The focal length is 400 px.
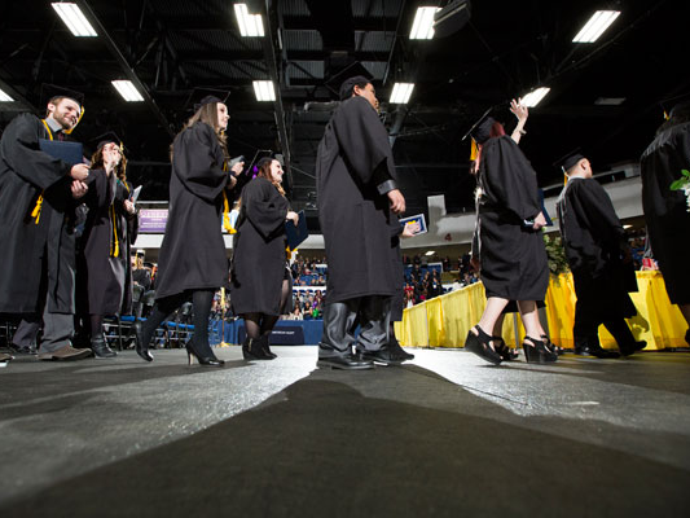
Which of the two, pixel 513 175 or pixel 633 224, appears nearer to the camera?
pixel 513 175

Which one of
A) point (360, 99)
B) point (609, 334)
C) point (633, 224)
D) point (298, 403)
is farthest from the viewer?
point (633, 224)

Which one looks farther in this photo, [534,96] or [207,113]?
[534,96]

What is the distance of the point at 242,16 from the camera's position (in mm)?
6751

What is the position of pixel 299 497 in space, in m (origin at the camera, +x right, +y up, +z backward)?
(-0.05, -0.26, -0.45)

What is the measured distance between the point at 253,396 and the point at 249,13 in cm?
719

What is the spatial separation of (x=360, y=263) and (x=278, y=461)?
156 cm

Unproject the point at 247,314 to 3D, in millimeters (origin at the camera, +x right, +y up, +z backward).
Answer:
(-769, -434, -3169)

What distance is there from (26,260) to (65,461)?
97.9 inches

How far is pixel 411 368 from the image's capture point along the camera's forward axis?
2.20 metres

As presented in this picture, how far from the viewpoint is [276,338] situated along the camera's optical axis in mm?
10537

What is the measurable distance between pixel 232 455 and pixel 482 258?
98.2 inches

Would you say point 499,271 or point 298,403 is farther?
point 499,271

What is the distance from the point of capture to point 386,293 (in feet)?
6.85

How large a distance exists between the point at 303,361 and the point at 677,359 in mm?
2565

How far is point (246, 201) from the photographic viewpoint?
3.29 m

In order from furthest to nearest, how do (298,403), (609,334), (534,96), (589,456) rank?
(534,96) → (609,334) → (298,403) → (589,456)

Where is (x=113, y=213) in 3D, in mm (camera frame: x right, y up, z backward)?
(-1997, 396, -3407)

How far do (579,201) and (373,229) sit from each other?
2.32m

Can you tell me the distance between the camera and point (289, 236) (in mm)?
3646

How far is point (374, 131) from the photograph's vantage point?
2.14 metres

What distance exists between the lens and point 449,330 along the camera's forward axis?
252 inches

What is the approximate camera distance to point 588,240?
3.55 m
